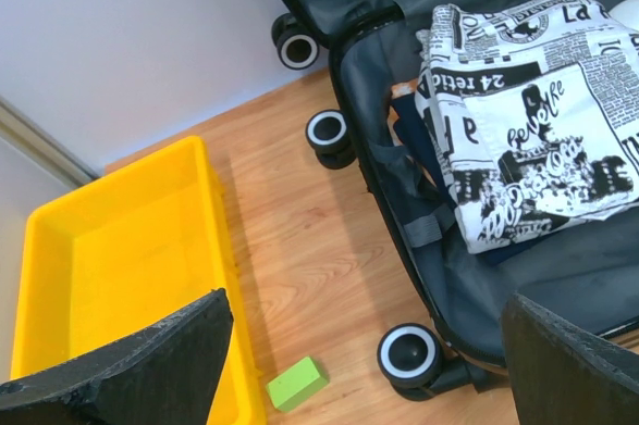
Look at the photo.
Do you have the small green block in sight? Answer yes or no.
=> Yes
